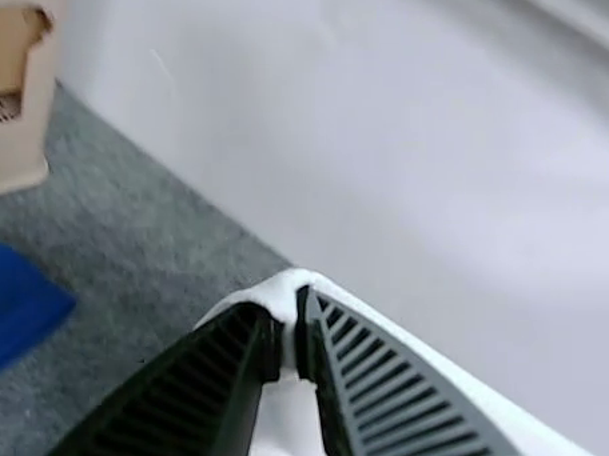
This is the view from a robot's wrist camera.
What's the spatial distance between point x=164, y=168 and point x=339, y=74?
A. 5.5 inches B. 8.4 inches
A

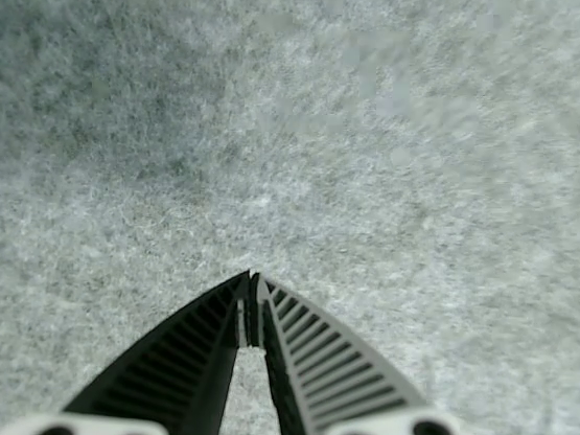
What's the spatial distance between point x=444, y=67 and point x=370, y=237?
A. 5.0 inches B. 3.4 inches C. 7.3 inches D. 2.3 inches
D

